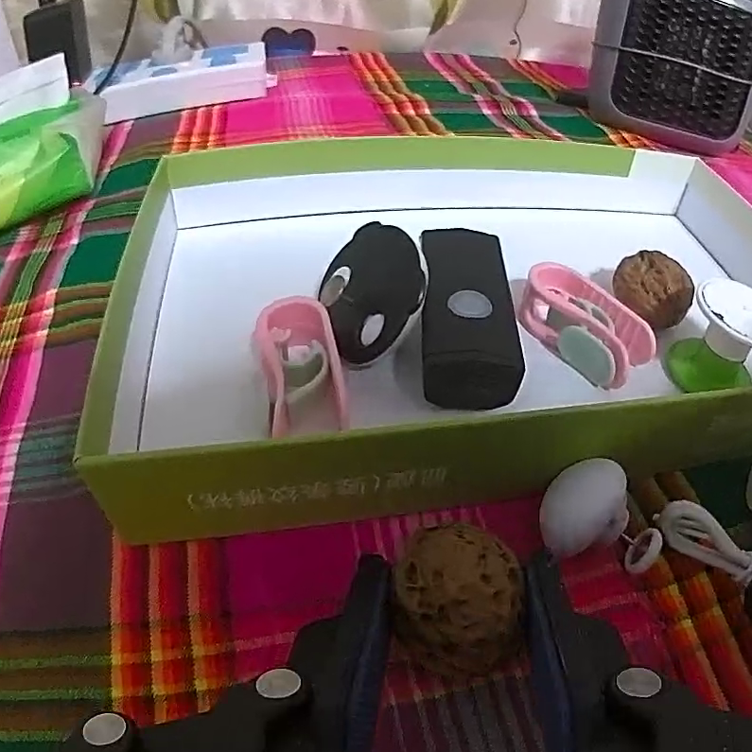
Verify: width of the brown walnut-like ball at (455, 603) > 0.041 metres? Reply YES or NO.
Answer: NO
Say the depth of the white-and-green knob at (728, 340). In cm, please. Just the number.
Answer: 16.6
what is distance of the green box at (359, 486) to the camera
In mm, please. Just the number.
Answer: 127
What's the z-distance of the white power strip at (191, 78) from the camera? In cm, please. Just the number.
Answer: 30.7
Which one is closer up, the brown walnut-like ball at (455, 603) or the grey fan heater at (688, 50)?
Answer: brown walnut-like ball
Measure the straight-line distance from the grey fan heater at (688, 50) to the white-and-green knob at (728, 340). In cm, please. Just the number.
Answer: 26.4
